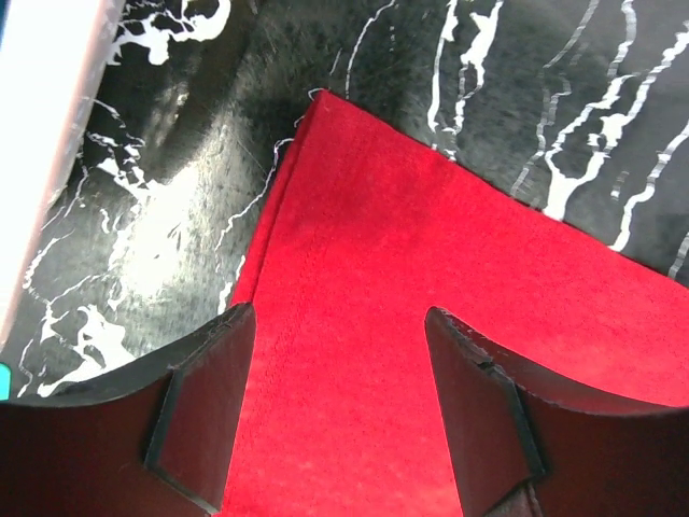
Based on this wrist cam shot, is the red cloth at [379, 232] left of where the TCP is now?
no
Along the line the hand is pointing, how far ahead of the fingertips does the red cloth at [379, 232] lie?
about 3.9 cm
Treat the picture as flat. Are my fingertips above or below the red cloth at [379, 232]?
below
